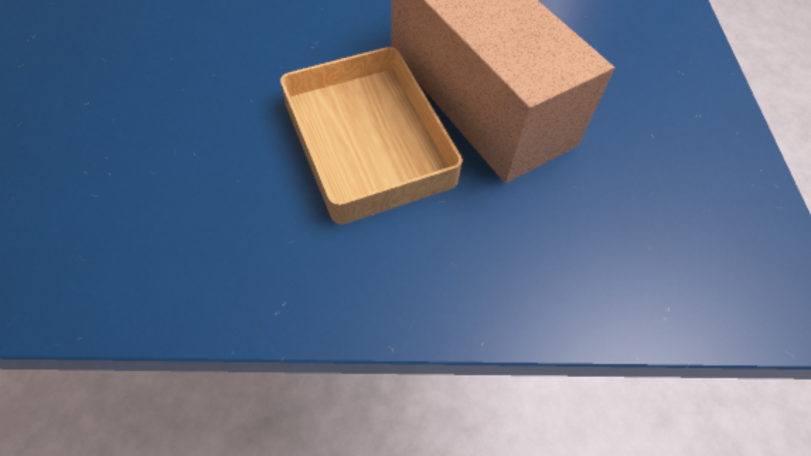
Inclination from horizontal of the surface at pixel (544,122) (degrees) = 90
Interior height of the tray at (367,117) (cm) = 2.9
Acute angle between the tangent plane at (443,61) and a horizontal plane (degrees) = 90
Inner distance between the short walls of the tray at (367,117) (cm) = 16.3
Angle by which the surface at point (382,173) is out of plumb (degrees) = 90
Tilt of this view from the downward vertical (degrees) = 31
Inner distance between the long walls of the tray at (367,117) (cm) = 12.0
